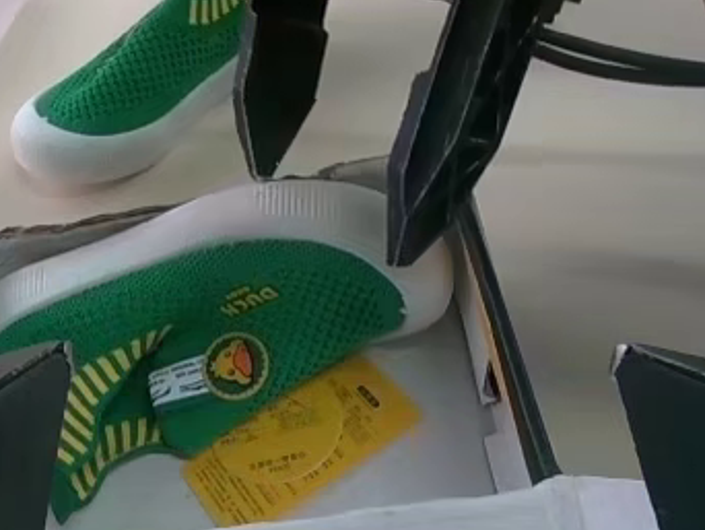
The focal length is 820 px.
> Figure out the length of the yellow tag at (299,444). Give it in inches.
2.9 inches
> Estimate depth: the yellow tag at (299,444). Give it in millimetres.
266 millimetres
